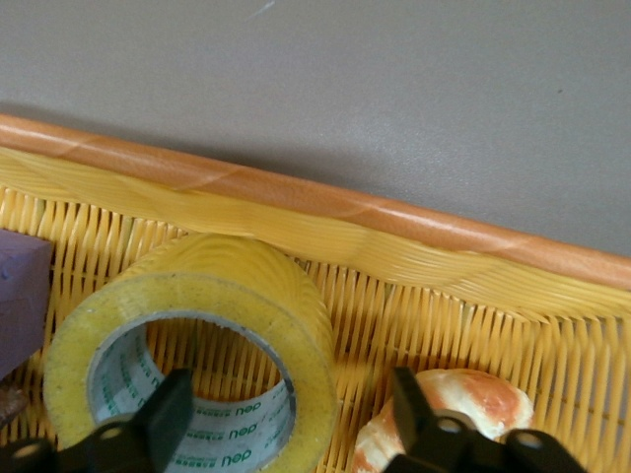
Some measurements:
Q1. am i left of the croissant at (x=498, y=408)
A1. Yes.

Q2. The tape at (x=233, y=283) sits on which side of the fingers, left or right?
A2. Left.

